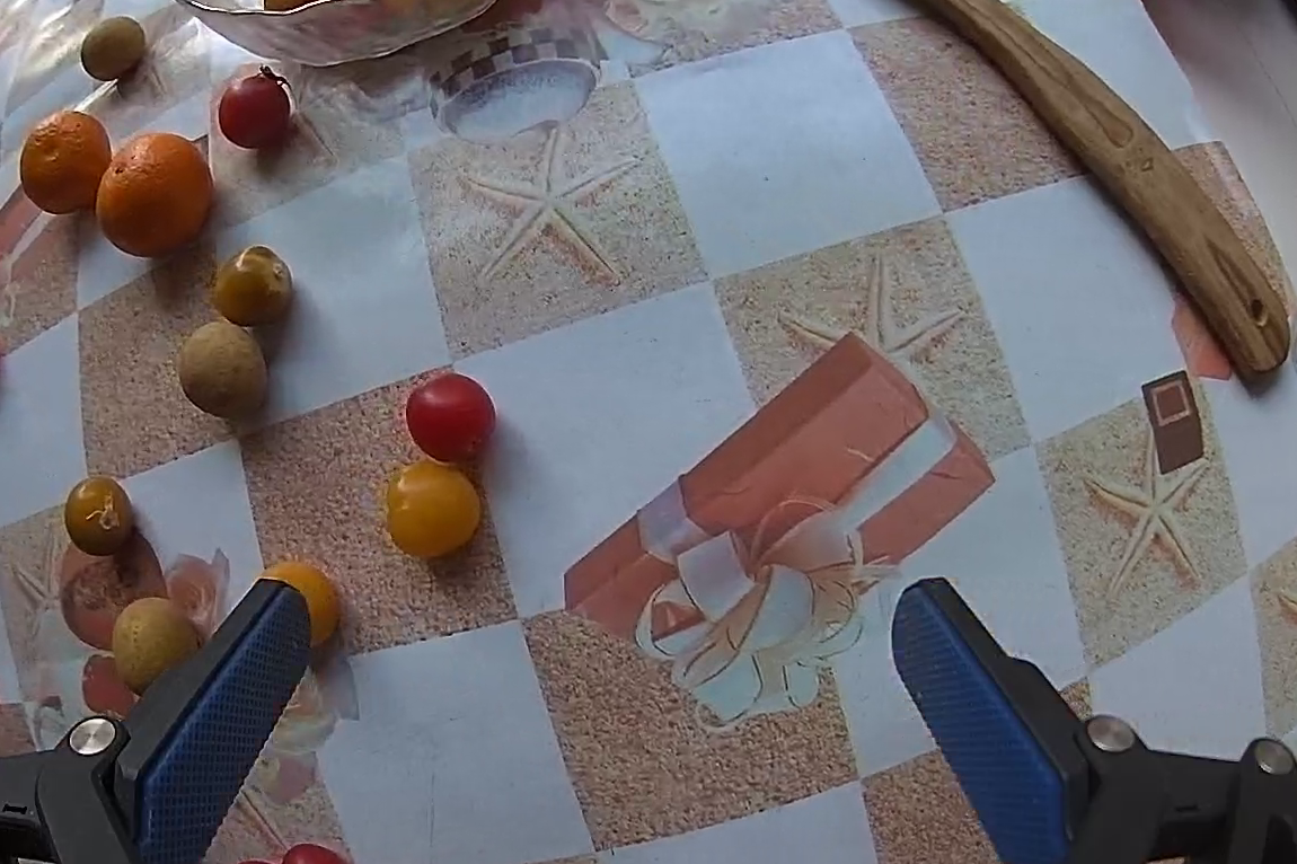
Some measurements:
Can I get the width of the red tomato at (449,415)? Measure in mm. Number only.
20
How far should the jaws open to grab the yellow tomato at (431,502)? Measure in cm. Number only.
2.1
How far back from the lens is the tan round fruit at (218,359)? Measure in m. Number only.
0.153
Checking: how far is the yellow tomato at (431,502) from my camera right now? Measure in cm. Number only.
14.5
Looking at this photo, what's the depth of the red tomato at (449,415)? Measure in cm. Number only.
14.9
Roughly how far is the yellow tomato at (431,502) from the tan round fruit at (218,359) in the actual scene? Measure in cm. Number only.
6.6
